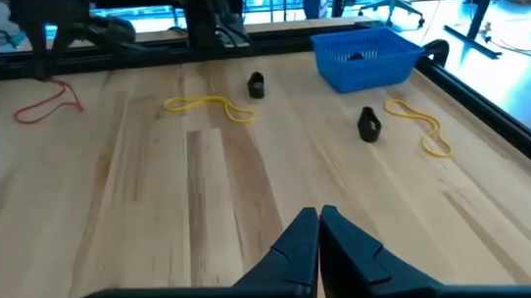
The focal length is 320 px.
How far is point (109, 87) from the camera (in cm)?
51.2
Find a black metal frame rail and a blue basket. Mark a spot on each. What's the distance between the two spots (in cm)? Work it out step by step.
Black metal frame rail: pixel (85, 59), depth: about 54.9 cm
Blue basket: pixel (377, 42), depth: about 57.5 cm
Gap in the image plane: about 51.5 cm
Depth gap = 57.5 - 54.9 = 2.6 cm
Total distance = sqrt(gap in the image plane^2 + depth gap^2) = sqrt(51.5^2 + 2.6^2) = 51.6 cm
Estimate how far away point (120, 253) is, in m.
0.28
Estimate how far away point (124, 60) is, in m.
0.56
